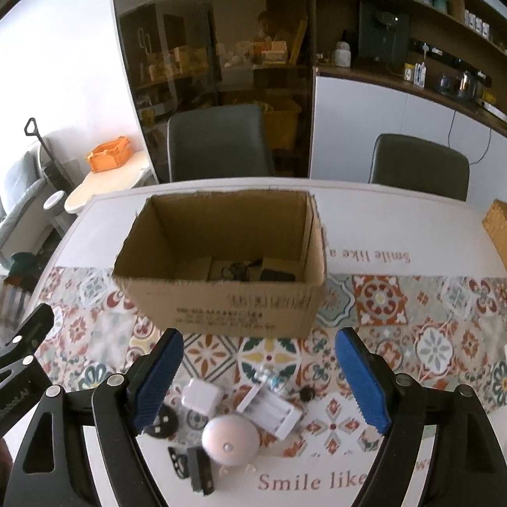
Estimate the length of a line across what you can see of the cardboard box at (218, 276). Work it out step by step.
Real size ≈ 19.5 cm
Endpoints: (217, 333), (222, 192)
Size in the image = √((222 - 217)² + (333 - 192)²) = 141 px
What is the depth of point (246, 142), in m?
0.791
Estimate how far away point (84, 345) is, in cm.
33.4
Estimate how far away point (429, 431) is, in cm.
22.3
